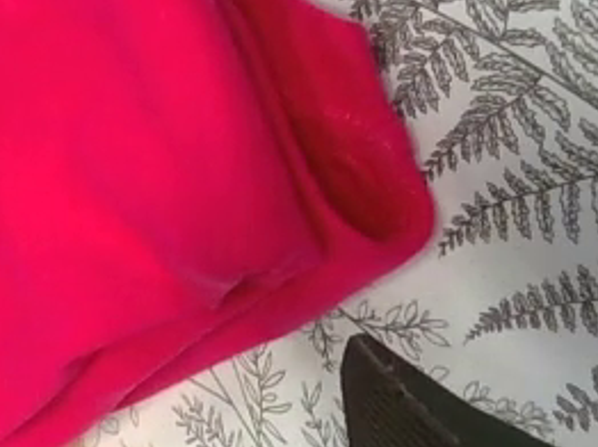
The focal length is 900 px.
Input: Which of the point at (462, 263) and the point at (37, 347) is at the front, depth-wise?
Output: The point at (462, 263)
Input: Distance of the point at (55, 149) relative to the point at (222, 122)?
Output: 57 millimetres
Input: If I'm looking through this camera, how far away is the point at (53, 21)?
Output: 210 millimetres
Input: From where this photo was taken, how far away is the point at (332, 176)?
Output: 192 millimetres
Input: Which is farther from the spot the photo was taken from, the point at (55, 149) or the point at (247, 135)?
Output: The point at (55, 149)
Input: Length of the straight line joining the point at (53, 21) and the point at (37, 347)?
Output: 85 millimetres
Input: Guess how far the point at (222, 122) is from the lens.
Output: 184 millimetres
